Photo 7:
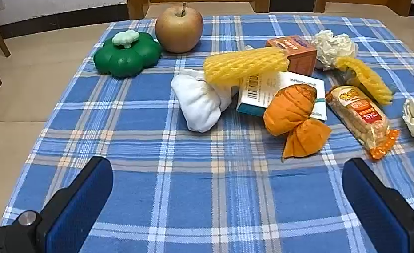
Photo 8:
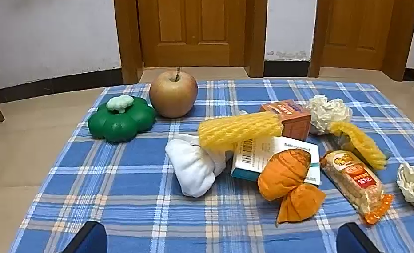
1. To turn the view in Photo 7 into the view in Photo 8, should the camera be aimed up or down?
up
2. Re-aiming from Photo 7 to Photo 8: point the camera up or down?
up
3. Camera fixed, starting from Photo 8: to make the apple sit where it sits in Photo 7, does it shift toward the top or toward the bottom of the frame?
toward the top
